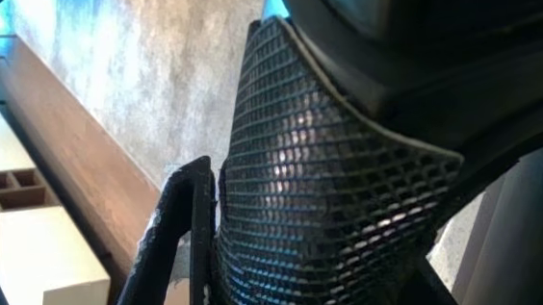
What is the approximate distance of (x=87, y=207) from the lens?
10.028ft

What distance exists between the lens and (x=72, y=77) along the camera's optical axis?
120.77 inches

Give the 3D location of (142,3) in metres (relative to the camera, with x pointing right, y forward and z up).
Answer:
(-0.522, 2.452, 0.588)

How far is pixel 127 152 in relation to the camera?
2.647 m

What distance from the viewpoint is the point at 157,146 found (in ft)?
8.036

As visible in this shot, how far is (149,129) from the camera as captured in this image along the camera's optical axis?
2479mm

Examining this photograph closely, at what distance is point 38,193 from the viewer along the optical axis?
3113 millimetres

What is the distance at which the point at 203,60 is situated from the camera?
215.3 cm

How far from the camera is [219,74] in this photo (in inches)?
82.29

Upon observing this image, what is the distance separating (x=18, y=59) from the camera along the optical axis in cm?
367.3
